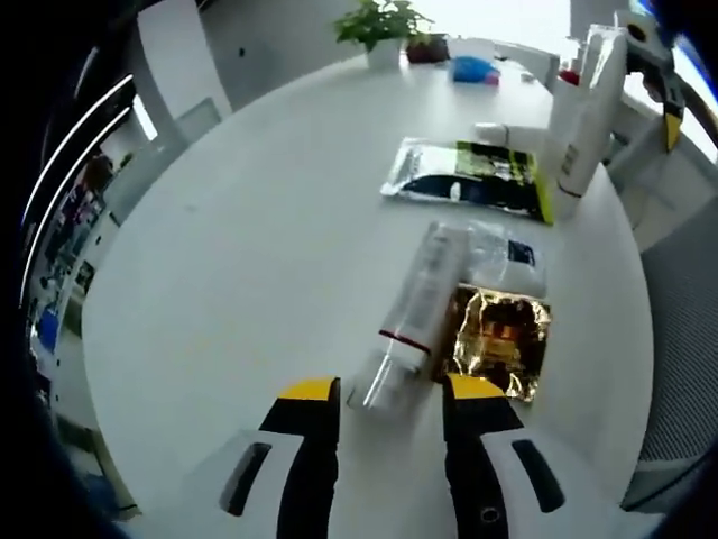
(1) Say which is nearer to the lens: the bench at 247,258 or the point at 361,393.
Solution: The point at 361,393
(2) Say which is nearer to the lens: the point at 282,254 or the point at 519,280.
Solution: The point at 519,280
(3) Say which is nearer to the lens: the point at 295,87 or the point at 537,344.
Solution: The point at 537,344
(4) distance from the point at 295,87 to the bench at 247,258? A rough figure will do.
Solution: Approximately 89cm
